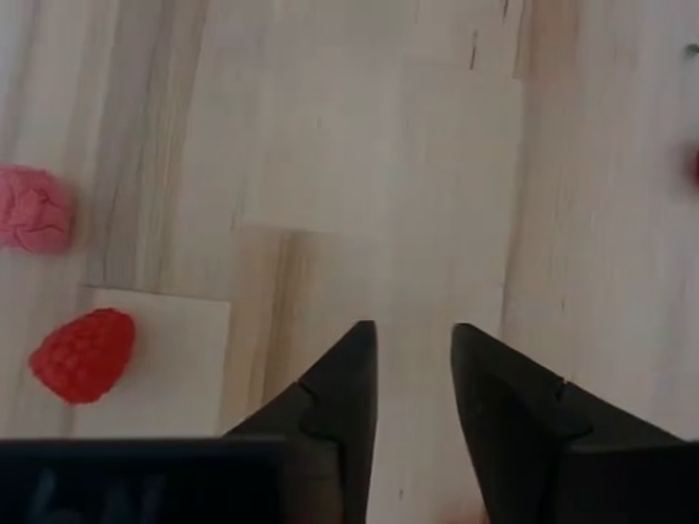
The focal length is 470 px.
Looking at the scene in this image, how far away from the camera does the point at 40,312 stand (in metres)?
0.146

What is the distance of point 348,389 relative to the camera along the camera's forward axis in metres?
0.072

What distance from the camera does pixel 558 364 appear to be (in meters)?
0.168

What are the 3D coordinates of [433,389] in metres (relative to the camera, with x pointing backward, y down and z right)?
(-0.162, 0.044, 0.029)

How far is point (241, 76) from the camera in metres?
0.157

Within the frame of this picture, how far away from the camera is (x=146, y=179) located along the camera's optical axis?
15.2cm

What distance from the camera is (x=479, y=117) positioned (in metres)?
0.167

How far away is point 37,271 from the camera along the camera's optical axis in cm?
14.7

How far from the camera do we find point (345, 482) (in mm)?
63

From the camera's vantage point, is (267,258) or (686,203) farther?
(686,203)

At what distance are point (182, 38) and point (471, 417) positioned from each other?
144mm

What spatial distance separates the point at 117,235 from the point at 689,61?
0.221 metres

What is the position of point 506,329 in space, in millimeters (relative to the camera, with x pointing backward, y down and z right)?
(-166, 24, 56)

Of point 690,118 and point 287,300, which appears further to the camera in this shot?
point 690,118

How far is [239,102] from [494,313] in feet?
0.370

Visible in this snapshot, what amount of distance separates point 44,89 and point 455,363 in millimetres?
147

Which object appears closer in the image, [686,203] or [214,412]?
[214,412]
